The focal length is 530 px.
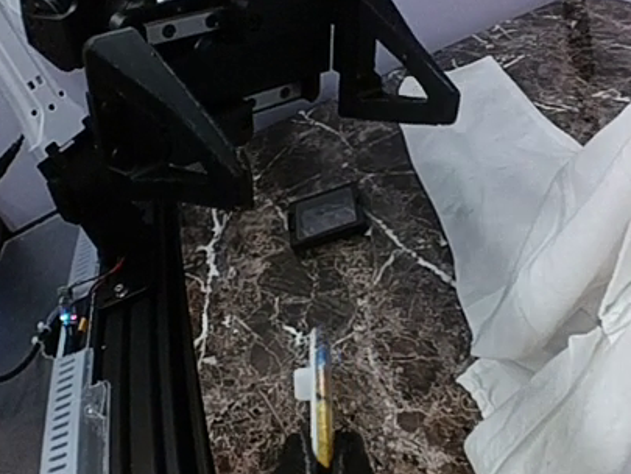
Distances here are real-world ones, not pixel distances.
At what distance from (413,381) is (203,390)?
6.20 inches

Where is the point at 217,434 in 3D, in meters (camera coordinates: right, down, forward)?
(-0.067, 0.137, 0.348)

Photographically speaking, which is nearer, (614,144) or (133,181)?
(133,181)

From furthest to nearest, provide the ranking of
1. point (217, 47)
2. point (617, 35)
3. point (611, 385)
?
point (617, 35)
point (217, 47)
point (611, 385)

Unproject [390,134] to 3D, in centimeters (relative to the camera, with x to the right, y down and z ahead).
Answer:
(8.3, -11.2, 57.9)

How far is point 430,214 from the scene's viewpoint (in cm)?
45.2

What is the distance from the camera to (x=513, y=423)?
22.1 centimetres

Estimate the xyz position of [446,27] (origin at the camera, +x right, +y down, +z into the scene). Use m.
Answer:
(0.194, -0.307, 0.728)

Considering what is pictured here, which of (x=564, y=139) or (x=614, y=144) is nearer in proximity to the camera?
(x=614, y=144)

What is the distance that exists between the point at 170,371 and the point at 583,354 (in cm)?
31.9

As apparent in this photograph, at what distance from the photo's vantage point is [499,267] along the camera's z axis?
1.133 ft

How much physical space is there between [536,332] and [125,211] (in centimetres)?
42.0

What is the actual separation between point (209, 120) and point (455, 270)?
10.54 inches

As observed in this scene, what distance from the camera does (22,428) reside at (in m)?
0.408

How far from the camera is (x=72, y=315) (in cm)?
51.4

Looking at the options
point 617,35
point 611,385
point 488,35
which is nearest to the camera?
point 611,385

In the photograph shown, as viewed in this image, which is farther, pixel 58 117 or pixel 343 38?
pixel 58 117

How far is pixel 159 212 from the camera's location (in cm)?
61.8

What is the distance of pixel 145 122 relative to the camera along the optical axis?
0.185m

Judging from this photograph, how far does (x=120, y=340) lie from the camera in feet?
1.515

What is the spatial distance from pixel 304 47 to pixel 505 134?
316mm

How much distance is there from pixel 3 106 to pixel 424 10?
0.619 meters

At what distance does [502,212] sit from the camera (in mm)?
376
